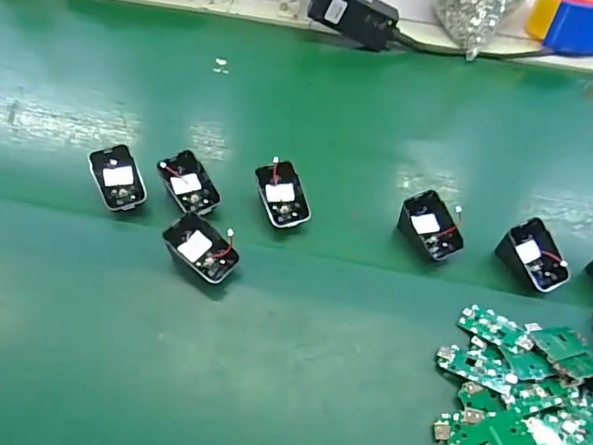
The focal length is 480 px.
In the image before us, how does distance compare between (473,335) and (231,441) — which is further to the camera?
(473,335)

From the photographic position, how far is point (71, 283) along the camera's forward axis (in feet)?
1.470

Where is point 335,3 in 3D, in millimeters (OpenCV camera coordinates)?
(49, -283, 686)

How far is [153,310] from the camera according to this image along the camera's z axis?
1.432ft

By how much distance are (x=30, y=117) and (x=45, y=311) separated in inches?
10.98

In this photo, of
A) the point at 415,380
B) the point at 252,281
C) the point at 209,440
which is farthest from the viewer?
the point at 252,281

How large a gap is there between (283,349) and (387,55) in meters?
0.515

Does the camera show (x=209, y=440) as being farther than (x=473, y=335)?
No

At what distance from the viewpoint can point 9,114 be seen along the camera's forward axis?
58.9cm

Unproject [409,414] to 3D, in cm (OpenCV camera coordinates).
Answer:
(9.6, 16.6, 39.8)

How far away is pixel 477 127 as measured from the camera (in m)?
0.968

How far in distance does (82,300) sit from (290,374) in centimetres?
20.8

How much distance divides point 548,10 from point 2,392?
82.8cm

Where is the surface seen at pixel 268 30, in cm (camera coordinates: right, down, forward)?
(-4.4, -27.7, 75.6)

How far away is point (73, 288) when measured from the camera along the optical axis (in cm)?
44.5

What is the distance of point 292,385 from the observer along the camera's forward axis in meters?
0.405

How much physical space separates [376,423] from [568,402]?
0.514 feet

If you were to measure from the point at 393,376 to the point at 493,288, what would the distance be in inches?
6.17

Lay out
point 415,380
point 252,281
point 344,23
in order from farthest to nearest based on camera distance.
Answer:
point 344,23 → point 252,281 → point 415,380

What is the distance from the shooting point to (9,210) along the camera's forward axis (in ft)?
1.650

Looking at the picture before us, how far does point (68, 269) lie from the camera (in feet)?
1.504

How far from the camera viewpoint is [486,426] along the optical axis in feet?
1.235
